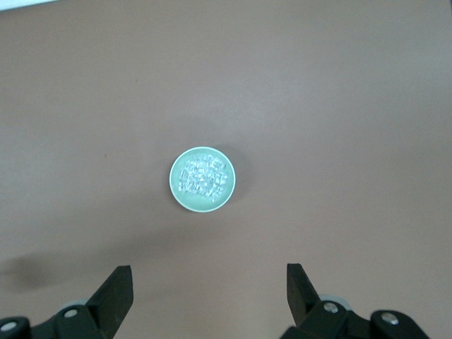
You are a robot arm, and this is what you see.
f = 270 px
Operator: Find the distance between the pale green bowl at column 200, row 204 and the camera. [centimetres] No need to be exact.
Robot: I'd say 58 cm.
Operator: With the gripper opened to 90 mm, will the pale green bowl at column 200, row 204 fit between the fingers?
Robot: No
